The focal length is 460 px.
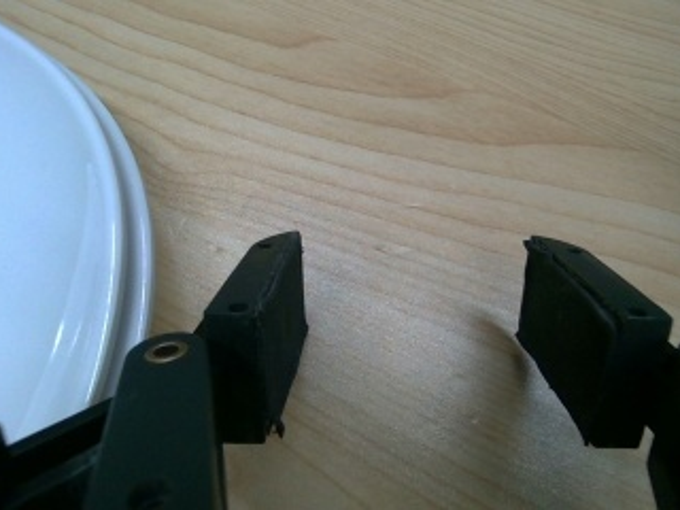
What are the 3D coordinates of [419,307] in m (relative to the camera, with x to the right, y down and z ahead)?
(0.020, 0.013, 0.112)

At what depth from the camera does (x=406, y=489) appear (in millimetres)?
92

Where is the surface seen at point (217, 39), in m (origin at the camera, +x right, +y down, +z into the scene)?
(-0.041, -0.074, 0.161)

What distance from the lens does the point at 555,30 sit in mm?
172

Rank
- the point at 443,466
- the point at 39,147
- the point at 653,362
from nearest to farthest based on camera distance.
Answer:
the point at 653,362, the point at 443,466, the point at 39,147

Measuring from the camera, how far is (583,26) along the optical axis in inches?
6.86

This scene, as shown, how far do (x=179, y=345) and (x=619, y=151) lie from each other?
141 millimetres

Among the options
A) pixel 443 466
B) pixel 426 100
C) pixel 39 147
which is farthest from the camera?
pixel 426 100

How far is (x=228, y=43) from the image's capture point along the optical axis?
16.0 cm

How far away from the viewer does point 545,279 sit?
84 millimetres

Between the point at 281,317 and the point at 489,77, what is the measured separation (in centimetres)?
12.2

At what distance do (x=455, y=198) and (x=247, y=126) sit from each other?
2.57 inches

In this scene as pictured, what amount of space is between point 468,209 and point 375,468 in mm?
72

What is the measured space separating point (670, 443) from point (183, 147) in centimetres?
13.1

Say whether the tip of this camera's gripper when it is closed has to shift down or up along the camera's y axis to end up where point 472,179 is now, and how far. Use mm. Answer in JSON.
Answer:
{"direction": "up", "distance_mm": 29}

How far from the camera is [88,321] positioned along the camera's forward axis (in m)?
0.091

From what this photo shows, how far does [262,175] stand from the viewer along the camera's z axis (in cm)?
13.1

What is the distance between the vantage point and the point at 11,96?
0.400 feet

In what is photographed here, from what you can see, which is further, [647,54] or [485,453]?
[647,54]

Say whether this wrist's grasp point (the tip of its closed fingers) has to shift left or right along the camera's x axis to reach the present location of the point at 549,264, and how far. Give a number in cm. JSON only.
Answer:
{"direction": "right", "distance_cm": 2.1}

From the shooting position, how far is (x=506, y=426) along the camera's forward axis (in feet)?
0.322

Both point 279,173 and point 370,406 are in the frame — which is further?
point 279,173

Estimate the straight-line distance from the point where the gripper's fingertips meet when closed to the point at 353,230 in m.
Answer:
0.022

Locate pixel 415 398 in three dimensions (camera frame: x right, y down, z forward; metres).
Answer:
(0.017, 0.032, 0.101)

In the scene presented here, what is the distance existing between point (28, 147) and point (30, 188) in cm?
1.1

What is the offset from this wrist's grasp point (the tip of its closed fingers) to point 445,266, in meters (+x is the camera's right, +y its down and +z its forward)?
(0.010, -0.004, 0.007)
